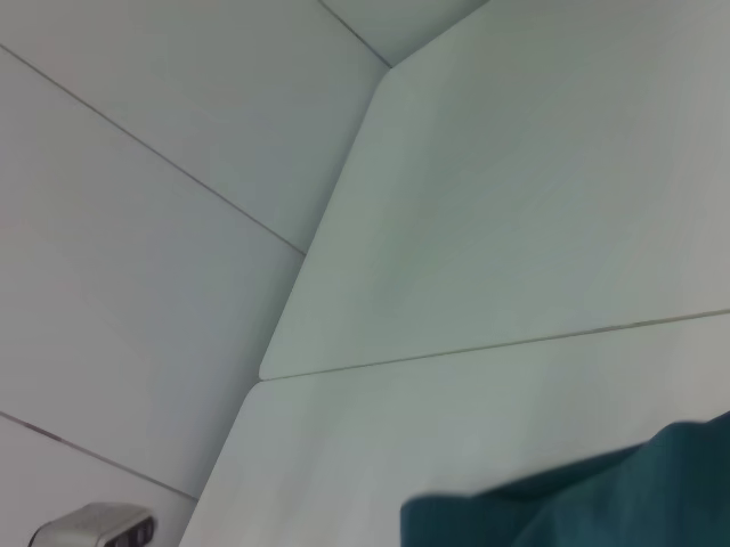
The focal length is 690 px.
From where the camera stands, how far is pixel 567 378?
512 millimetres

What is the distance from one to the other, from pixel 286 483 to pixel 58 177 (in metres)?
0.481

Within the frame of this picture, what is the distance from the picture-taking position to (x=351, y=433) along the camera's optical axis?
27.35 inches

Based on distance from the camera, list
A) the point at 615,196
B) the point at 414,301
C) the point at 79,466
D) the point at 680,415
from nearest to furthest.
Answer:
the point at 680,415
the point at 615,196
the point at 414,301
the point at 79,466

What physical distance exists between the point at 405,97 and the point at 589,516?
2.593 ft

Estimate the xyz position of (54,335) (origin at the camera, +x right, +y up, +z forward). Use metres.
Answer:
(-0.386, -0.072, 0.849)

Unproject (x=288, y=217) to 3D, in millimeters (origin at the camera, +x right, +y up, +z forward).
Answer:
(-128, 92, 1058)

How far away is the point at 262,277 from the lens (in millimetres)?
1020

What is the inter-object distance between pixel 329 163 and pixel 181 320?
0.354 metres

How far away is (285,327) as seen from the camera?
0.969 m

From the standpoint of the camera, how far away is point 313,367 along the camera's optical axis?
837 millimetres

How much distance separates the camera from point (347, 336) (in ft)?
2.666

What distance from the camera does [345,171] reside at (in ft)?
3.668

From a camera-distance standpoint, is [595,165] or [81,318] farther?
[81,318]

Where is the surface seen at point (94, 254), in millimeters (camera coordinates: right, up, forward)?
(-354, 28, 888)

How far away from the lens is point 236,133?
102.6cm

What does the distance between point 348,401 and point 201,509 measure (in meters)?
0.283

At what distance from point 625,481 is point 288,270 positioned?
700 millimetres

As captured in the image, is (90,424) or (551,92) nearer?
(551,92)

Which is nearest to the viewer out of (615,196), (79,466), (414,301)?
(615,196)

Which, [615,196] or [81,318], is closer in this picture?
[615,196]

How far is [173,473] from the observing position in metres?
0.913

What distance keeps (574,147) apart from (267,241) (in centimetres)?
51.3
